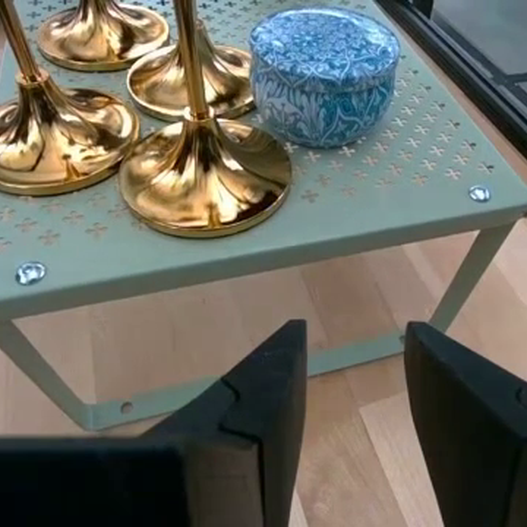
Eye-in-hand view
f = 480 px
> In the wrist view, how should the gripper be shifted to sit in line with the blue tin at (322, 76)?
Left: 0.3 inches, then up: 2.3 inches.
> how far forward along the approach axis is the blue tin at (322, 76) relative to the finger tips
Around 3.7 inches.
